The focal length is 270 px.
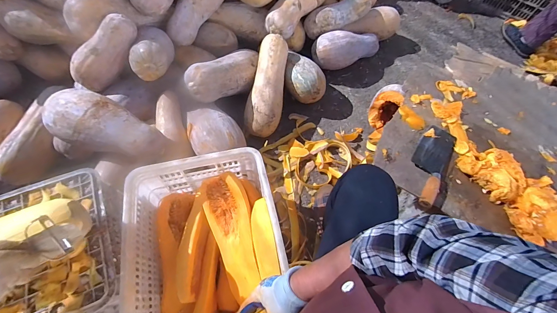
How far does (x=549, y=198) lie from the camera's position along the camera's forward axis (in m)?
0.67

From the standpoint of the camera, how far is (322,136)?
1.14 meters

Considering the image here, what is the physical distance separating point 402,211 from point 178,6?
1168mm

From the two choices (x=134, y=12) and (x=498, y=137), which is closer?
(x=498, y=137)

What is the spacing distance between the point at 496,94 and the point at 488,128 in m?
0.13

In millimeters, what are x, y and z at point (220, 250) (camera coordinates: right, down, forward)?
(-166, 271, 770)

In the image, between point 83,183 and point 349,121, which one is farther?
point 349,121

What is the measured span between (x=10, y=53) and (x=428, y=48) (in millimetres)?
1942

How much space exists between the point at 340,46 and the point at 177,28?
68.1 centimetres

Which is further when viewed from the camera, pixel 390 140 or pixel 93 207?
pixel 390 140

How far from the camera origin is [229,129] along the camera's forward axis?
929mm

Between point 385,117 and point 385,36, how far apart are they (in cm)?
50.0

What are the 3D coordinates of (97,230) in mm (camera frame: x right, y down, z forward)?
(-420, 173, 621)

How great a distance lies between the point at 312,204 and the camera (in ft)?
3.21

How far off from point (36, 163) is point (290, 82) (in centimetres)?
96.0

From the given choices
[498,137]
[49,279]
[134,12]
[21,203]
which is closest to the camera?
[49,279]

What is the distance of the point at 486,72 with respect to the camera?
91.7 cm

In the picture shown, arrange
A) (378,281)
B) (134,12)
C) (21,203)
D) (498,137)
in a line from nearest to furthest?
(378,281) < (21,203) < (498,137) < (134,12)

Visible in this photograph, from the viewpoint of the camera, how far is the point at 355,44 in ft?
4.03

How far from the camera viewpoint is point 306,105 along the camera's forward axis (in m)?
1.21

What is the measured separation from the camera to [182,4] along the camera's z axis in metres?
1.09

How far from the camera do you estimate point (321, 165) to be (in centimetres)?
106.1

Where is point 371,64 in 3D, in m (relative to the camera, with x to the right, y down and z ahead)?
(0.476, -0.472, 1.373)
